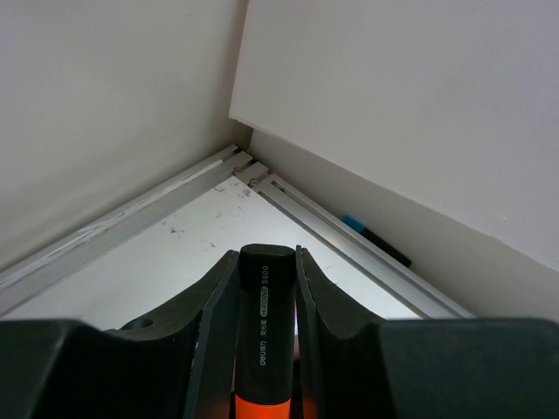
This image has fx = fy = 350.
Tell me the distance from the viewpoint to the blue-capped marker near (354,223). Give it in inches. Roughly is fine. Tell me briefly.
The blue-capped marker near (354,223) appears at a camera distance of 18in.

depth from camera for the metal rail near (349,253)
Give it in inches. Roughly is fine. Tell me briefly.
In camera coordinates, the metal rail near (349,253) has a depth of 17in.

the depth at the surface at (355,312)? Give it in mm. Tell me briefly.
Seen from the camera, the surface at (355,312) lies at a depth of 80mm.

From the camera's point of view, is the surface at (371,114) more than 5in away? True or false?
True.

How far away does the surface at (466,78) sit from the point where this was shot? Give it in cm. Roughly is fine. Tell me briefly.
From the lens, the surface at (466,78) is about 28cm away.

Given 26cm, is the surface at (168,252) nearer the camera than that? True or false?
False.

